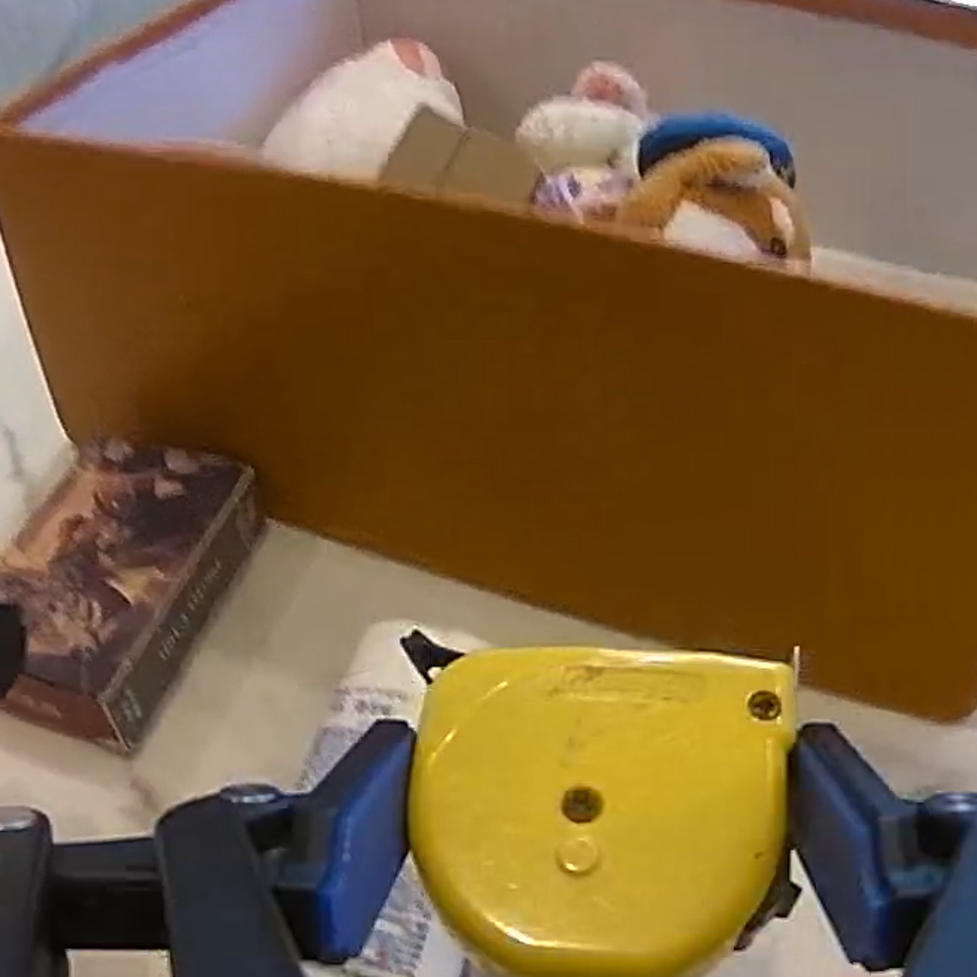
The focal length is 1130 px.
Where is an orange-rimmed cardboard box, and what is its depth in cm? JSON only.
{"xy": [697, 451], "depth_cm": 25.1}
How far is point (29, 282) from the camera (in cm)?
30.1
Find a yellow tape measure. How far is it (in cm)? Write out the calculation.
Location: (597, 800)
Edge pixels: (410, 812), (786, 834)
Apparent size = √((786 − 410)² + (834 − 812)²) = 377 px
Actual size ≈ 3.9 cm
Distance = focal length × actual size ÷ apparent size = 1130 × 3.9 ÷ 377 = 11.7 cm
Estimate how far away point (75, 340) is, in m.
0.31
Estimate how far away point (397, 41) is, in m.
0.42
